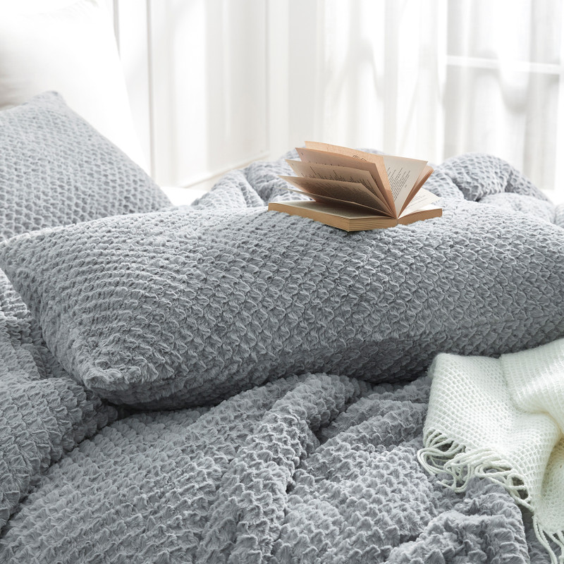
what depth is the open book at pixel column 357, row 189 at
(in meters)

1.249 m

